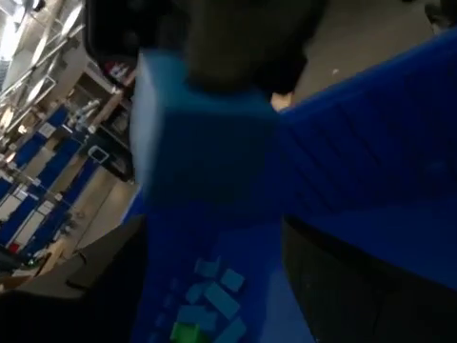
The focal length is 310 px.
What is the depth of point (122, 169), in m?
4.165
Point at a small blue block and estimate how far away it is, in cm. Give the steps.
Pixel: (225, 304)
Endpoints: (207, 288), (235, 313)
Size in the image = √((235 - 207)² + (313 - 288)²) = 38 px
True size ≈ 6.3 cm
Depth = focal length · true size / size in the image = 310 · 6.3 / 38 = 51.4 cm
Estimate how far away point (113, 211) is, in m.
4.292
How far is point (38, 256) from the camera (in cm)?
241.3
